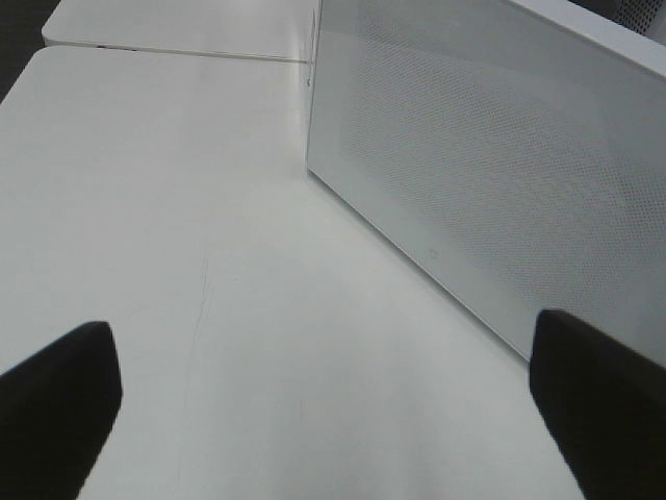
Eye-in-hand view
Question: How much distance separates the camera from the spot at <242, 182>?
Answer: around 52.9 centimetres

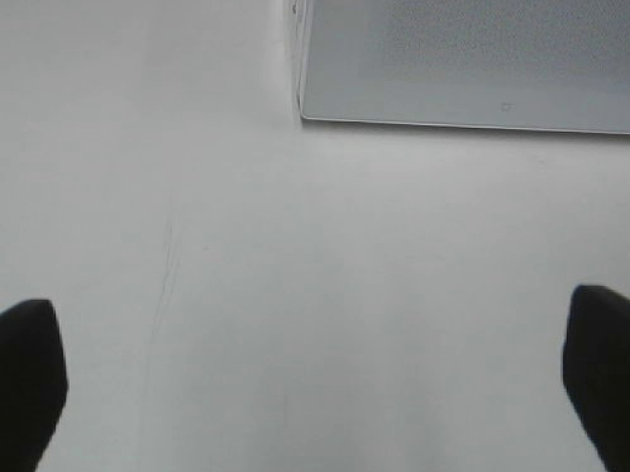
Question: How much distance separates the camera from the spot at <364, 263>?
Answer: around 45.0 centimetres

